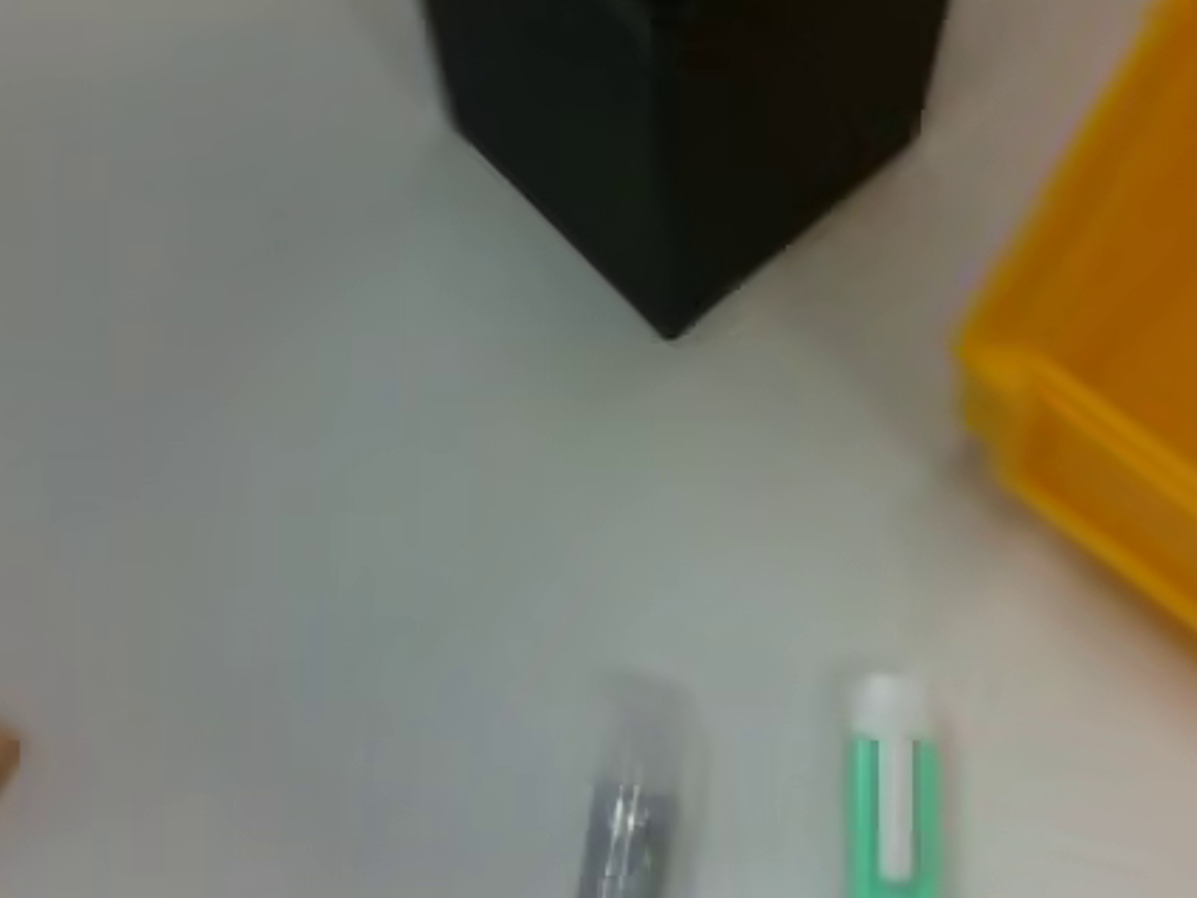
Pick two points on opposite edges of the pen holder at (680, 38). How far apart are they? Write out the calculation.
Physical size ≈ 9.6 cm
Edges: (443, 90), (928, 90)
Size in pixels = 928 - 443 = 485 px
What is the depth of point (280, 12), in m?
0.377
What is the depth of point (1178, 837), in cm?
30.8
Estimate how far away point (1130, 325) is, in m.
0.333
